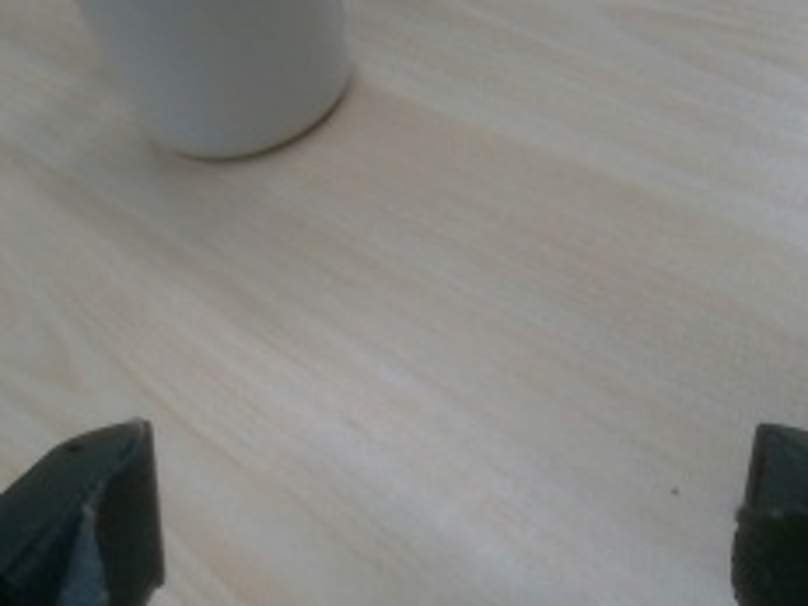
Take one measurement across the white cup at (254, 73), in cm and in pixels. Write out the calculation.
True size ≈ 6.5 cm
Endpoints: (120, 73), (348, 73)
Apparent size = 348 − 120 = 228 px
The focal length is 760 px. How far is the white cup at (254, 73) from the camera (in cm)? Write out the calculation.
Distance from the camera = focal length × true size / apparent size = 760 × 6.5 / 228 = 21.7 cm
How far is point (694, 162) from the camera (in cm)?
19.5
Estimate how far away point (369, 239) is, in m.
0.201
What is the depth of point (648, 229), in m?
0.186
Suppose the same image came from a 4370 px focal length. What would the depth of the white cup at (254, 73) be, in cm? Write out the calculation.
Distance from the camera = focal length × true size / apparent size = 4370 × 6.5 / 228 = 124.6 cm
